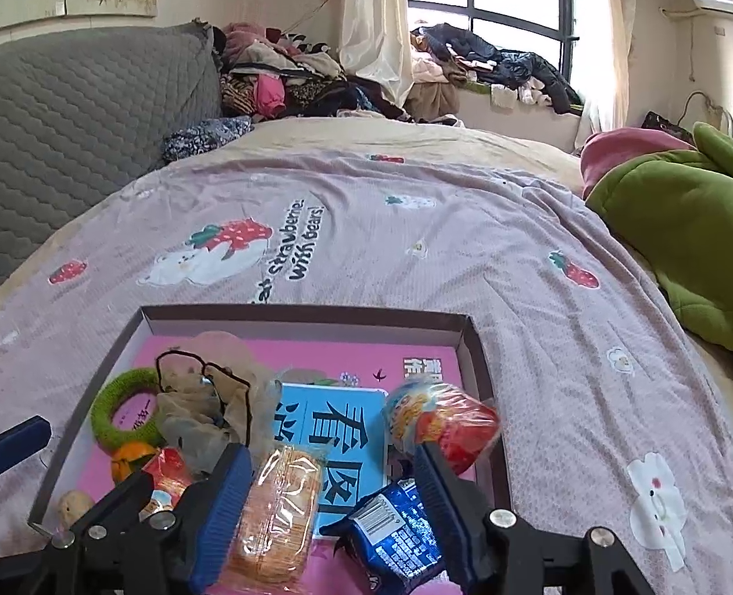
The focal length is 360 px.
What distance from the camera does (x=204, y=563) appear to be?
57mm

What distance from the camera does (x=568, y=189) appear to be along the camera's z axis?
24.54 inches

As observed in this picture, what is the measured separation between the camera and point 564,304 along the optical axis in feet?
1.151

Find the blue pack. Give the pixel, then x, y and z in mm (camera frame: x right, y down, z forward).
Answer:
[391,538], at (15, 119, 148)

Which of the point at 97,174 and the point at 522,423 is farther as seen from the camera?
the point at 97,174

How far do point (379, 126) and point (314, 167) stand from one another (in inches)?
25.64

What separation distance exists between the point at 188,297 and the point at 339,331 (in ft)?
0.573

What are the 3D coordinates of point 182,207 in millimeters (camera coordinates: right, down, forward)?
(-302, -164, 535)

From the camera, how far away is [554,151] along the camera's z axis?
115.9 cm

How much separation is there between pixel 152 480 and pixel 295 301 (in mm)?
237

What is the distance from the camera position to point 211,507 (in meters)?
0.071

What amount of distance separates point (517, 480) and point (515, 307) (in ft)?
0.616

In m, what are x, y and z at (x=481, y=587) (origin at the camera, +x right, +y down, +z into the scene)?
(0.026, 0.059, 0.054)

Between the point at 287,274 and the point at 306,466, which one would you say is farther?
the point at 287,274

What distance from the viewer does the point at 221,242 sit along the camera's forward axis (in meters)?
0.434

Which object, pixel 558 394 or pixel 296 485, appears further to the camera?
pixel 558 394

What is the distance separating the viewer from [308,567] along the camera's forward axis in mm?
152

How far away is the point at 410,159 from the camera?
2.613 feet
